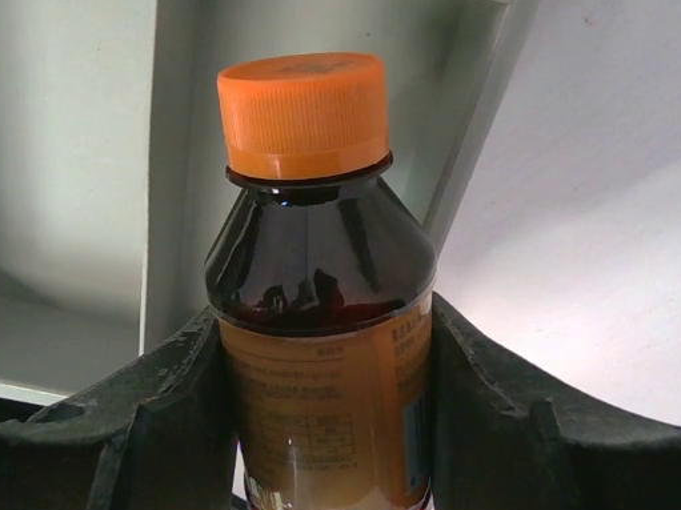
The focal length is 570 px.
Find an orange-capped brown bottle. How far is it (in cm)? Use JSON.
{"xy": [321, 255], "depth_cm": 9.5}
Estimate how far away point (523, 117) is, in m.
0.155
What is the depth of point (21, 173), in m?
0.171
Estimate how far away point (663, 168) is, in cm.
16.1
